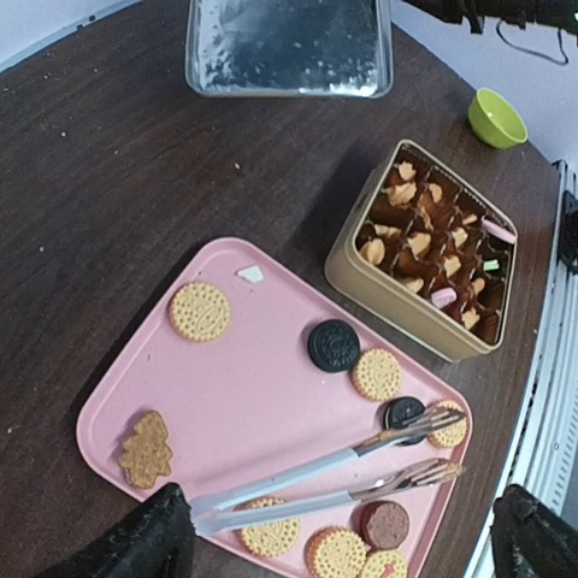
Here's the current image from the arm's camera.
To extend this photo's scene beyond the gripper, continuing away from the round cookie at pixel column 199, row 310, should I add canvas on the left or right edge? right
From the camera's view, which way should the gripper move to get away from the round cookie: right or left? right
